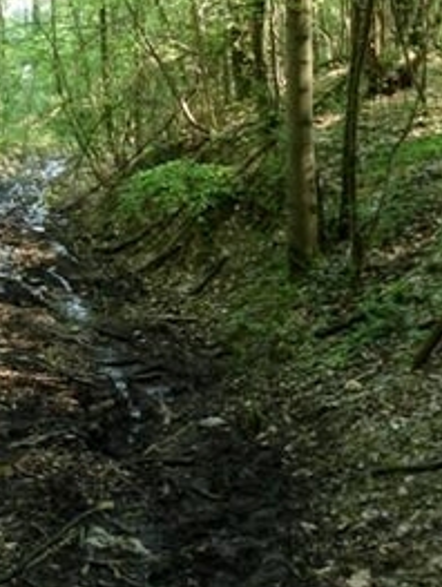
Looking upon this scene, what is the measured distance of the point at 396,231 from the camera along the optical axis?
11406 mm

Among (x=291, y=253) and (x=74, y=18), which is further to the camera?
(x=74, y=18)

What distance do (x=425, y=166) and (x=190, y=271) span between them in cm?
356

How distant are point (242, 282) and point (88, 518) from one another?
5.69m

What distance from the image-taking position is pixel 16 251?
1816 cm

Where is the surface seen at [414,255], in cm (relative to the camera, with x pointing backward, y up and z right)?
(-1076, 38, 188)

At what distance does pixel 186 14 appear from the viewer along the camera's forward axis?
1823cm

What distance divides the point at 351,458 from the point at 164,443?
5.52 feet

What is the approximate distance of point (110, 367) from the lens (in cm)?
1107

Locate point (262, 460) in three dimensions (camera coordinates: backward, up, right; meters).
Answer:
(-8.52, -1.29, 0.31)

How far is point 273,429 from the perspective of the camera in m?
9.07

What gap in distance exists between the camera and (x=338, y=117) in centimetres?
1529

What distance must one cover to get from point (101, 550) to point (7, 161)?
31949 millimetres

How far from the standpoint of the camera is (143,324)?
41.7 feet

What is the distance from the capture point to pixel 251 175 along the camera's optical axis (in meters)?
14.8

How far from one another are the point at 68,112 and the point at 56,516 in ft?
52.7

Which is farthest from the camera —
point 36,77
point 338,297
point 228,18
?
point 36,77

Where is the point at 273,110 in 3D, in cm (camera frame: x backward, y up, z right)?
(-1511, 258, 74)

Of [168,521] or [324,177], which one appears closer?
[168,521]

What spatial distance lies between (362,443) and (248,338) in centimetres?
317

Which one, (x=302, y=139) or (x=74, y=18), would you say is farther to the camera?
(x=74, y=18)

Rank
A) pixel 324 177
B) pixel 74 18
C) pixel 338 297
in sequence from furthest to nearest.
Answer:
pixel 74 18 > pixel 324 177 > pixel 338 297

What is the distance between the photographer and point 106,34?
20459mm
